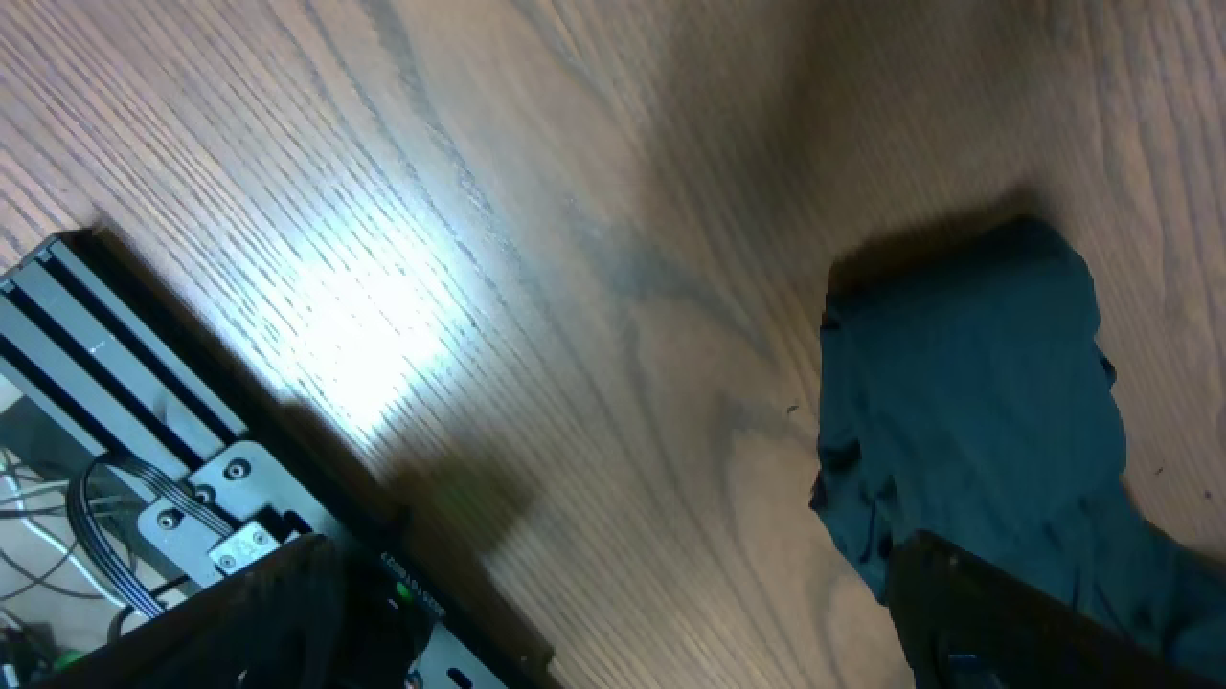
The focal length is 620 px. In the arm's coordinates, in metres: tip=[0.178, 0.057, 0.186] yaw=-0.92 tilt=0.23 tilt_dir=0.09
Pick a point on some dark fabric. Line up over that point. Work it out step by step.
Dark fabric: pixel (972, 437)
Spot straight below the gripper: (563, 304)
Gap right in the image ≈ 0.182 m
Gap up in the image ≈ -0.055 m
Image right, in the arm's axes = (cos(yaw), sin(yaw)) = (cos(-0.92), sin(-0.92)) = (0.606, -0.796)
Image up, in the arm's axes = (-sin(yaw), cos(yaw)) = (0.796, 0.606)
Move = gap right × image right + gap up × image up = 0.182 × (0.606, -0.796) + (-0.055) × (0.796, 0.606) = (0.067, -0.178) m
Goal = tip + move = (0.178, 0.057) + (0.067, -0.178) = (0.245, -0.121) m
Distance to move = √(0.067² + (-0.178)²) = 0.190 m
Lined up already (within 0.02 m)? 0.190 ≥ 0.02, so no
